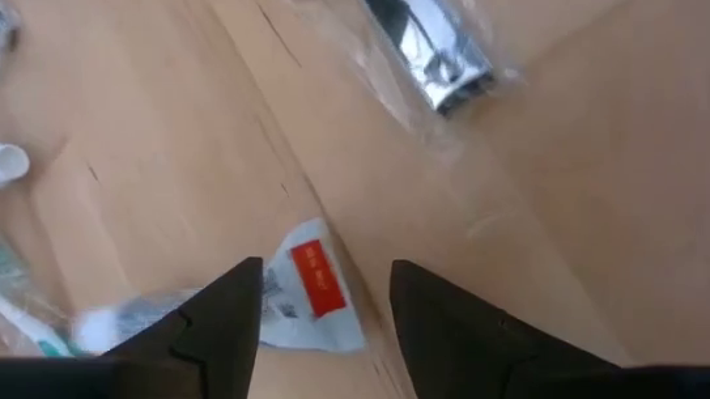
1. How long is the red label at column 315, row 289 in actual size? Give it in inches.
0.8
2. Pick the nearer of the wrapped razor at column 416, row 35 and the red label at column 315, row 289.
wrapped razor
